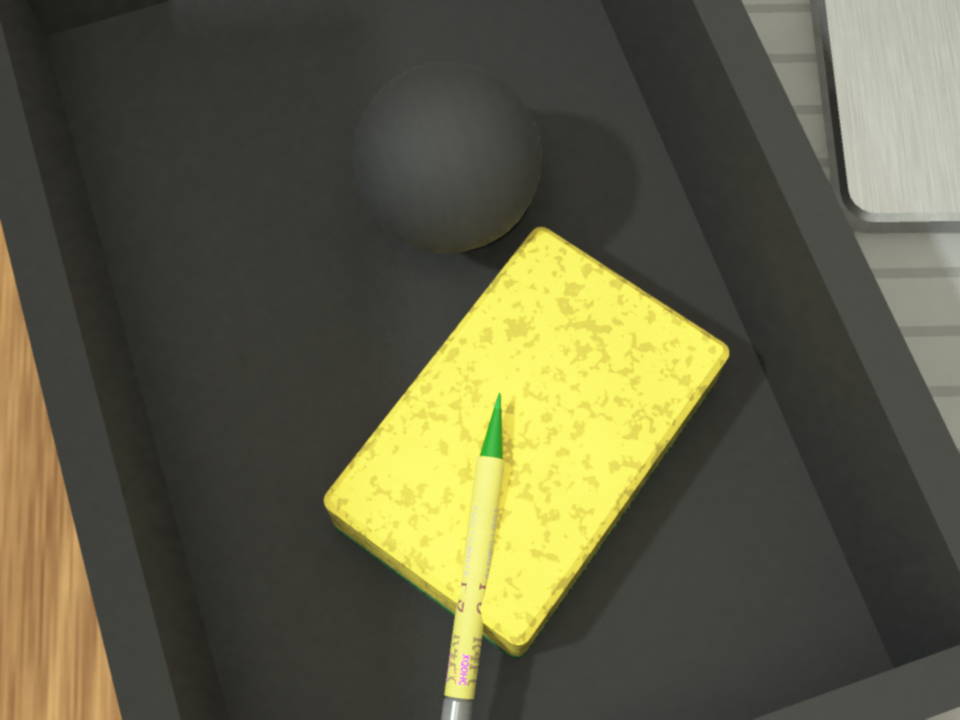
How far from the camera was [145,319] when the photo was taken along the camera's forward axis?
40.7 centimetres

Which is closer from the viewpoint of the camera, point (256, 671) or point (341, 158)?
point (256, 671)

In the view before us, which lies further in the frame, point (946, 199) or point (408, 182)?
point (946, 199)

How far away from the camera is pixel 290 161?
42.6 cm

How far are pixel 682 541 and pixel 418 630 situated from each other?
0.078 meters

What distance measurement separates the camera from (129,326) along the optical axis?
407 mm

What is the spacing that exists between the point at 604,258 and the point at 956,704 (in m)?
0.171

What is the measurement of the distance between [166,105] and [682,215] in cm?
16.7

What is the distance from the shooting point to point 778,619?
1.234 feet

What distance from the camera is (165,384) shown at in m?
0.400

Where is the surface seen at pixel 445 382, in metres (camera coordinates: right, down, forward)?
(-0.009, 0.006, 0.369)

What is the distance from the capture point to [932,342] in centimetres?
40.8

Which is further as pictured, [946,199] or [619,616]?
[946,199]

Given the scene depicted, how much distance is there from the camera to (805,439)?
1.258ft

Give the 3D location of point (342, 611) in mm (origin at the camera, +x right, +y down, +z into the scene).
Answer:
(-38, 70, 377)

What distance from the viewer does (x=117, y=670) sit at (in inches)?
11.85

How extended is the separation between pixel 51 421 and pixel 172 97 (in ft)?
0.491
